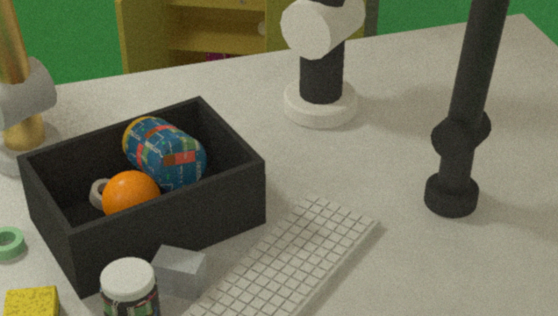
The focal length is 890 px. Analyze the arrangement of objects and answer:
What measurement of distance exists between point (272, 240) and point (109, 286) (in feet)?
0.923

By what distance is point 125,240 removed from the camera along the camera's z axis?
1220 mm

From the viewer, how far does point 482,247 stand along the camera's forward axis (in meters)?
1.317

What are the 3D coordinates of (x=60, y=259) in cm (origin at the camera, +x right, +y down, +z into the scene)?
(-30.7, 14.3, 125.8)

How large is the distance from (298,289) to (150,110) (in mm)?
523

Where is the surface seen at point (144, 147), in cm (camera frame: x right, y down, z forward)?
(-19.2, -1.6, 127.7)

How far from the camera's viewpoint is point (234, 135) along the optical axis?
4.381 ft

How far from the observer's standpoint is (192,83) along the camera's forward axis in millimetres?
1666

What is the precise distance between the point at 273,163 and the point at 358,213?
7.67 inches

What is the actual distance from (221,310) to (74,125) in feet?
1.735

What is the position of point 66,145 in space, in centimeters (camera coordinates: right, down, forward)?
(-31.3, -1.9, 131.9)

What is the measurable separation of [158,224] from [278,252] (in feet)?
0.586

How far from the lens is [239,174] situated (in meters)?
1.272

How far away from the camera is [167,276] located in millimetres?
1219

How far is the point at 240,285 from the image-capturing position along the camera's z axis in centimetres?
123.3

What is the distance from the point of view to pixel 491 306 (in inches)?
48.21

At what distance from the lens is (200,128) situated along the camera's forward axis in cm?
143.7
